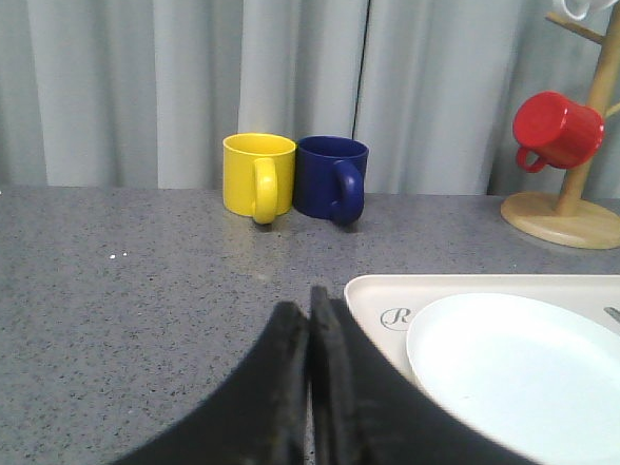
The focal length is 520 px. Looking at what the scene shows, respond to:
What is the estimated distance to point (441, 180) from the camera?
2.384ft

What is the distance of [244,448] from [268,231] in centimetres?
52.7

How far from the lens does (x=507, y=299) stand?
17.96 inches

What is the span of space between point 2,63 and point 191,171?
256 millimetres

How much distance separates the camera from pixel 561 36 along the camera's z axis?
26.10 inches

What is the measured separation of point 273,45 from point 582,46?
15.63 inches

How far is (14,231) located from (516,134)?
1.832ft

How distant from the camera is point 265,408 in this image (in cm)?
7.4

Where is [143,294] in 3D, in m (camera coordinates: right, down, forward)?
(-0.147, 0.055, 0.460)

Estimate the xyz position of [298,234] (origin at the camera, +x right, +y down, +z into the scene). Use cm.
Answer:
(-1.3, 0.2, 58.9)

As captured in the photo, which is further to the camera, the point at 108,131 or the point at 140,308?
the point at 108,131

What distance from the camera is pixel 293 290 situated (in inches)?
19.00

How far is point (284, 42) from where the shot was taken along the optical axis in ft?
2.019

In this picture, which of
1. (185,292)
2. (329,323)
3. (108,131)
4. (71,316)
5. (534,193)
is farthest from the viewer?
(534,193)

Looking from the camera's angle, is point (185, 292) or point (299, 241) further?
point (299, 241)

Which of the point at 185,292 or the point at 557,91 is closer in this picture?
the point at 185,292

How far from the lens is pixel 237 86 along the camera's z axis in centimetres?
65.2

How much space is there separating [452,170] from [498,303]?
0.305 metres

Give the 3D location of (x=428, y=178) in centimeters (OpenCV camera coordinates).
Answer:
(16.7, -7.6, 72.7)

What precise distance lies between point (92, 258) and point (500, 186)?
21.68 inches

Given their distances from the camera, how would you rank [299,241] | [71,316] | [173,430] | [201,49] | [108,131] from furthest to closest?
[108,131] → [201,49] → [299,241] → [71,316] → [173,430]

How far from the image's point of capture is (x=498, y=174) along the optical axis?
2.426ft

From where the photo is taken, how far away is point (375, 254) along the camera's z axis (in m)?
0.557
